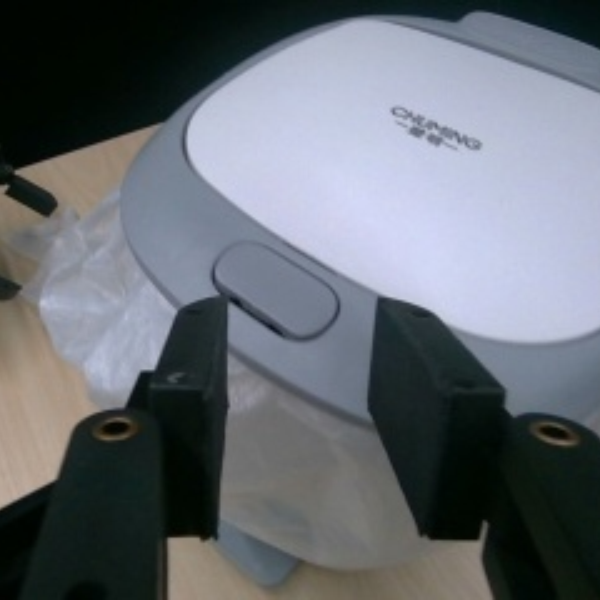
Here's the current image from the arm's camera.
If you average the pixel positions of the lid and the grey push button @ column 276, row 291, is the result to the right or left of the grey push button @ column 276, row 291? right
Suppose the robot wants the lid dead centre in its view. Should it rotate the camera right or left? right
If you convert top-origin pixel y to y-up coordinates using y' = height - y, which has the larger y', the lid or the grey push button @ column 276, row 291? the lid
